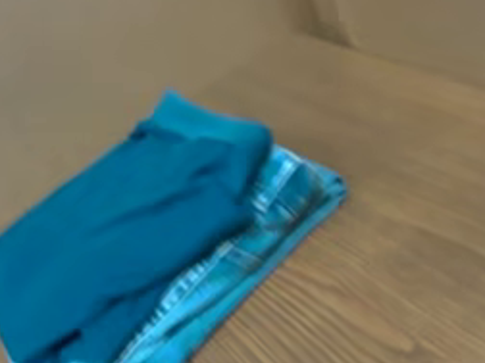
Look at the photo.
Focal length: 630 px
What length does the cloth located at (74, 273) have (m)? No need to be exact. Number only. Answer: 0.26
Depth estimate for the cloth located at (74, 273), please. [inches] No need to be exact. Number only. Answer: 19
